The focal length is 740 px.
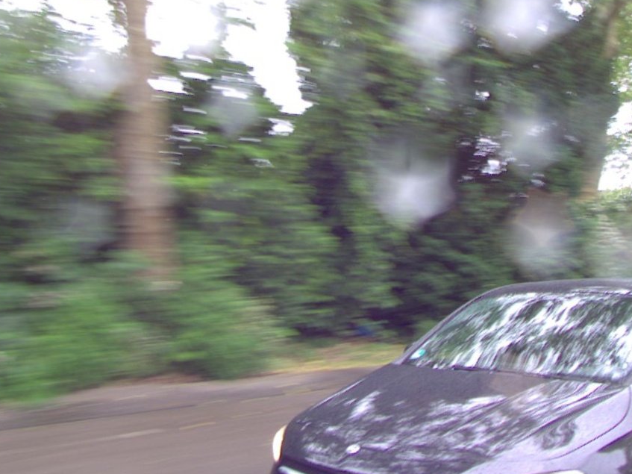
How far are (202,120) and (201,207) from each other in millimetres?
1127

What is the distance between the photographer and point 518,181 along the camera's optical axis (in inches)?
540

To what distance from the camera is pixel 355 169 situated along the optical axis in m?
12.1

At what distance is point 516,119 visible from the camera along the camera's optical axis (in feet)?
47.4

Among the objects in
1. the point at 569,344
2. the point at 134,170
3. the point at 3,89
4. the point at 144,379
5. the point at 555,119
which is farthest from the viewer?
the point at 555,119

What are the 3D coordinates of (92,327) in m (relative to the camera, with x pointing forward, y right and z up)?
(8.18, -2.50, -0.97)

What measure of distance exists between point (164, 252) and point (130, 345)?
1.55 meters

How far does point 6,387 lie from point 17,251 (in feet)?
5.42

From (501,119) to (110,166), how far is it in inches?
271

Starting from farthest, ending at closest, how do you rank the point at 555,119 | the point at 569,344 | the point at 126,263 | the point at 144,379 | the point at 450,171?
the point at 450,171 → the point at 555,119 → the point at 144,379 → the point at 126,263 → the point at 569,344

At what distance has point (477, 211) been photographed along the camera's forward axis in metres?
13.4

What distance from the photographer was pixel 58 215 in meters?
9.13

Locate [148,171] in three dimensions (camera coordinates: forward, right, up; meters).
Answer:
(9.99, -2.26, 0.85)

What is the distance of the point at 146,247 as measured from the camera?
32.6ft

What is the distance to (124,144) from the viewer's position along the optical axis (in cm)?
1001

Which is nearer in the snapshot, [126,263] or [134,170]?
[126,263]

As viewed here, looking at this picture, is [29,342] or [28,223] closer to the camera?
[29,342]

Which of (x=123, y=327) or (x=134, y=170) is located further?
(x=134, y=170)

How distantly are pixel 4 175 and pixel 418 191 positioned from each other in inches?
300

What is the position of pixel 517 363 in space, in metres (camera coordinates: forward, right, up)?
(5.33, 1.44, -0.88)

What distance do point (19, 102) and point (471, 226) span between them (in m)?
9.24

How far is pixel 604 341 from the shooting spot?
5267mm

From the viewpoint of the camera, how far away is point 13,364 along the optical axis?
7.69 meters
